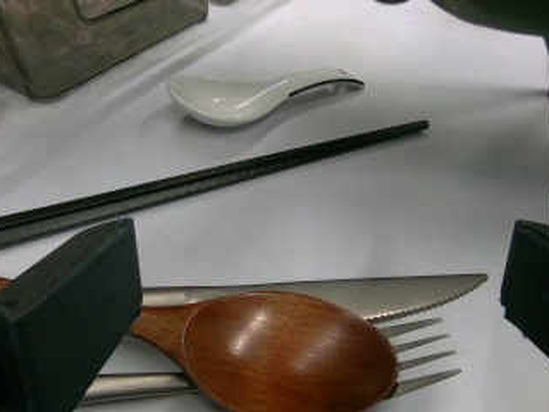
**Question:** What is the range offset of point 413,47 behind the wooden spoon @ 288,352? Give it in centimeters.
**Answer:** How much farther point 413,47 is than the wooden spoon @ 288,352 from the camera: 19.1 centimeters.

**Question:** Am I right that point 193,133 is closer to the camera than point 341,366, or not?
**Answer:** No.

**Question:** Identify the one closer to the camera: point 407,342 or point 57,80.
**Answer:** Depth-wise, of point 407,342 and point 57,80, the nearer is point 407,342.

**Question:** Let me know the depth of point 393,156. Give it in centimeters.
**Answer:** The estimated depth of point 393,156 from the camera is 21.1 centimeters.

